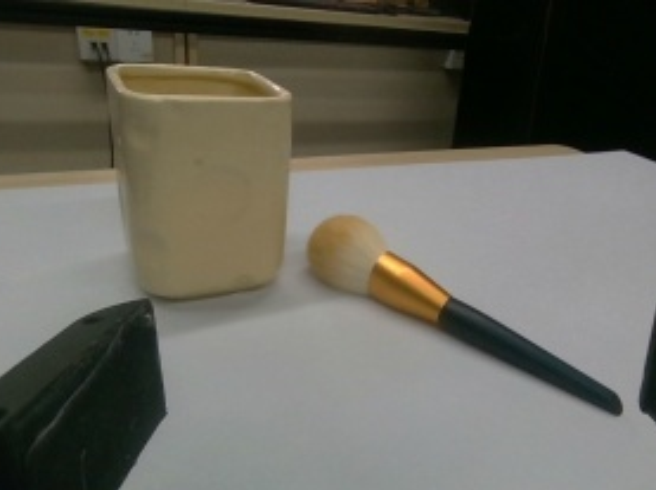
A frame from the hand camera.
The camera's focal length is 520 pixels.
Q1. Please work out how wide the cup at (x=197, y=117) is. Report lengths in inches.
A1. ~3.2 inches

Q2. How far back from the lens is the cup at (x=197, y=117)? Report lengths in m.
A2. ~0.230 meters

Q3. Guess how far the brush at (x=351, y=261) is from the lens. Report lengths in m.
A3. ~0.296 meters

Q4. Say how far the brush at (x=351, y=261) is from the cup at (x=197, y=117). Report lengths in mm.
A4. ~114 millimeters

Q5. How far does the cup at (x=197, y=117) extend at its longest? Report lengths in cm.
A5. ~13.1 centimeters

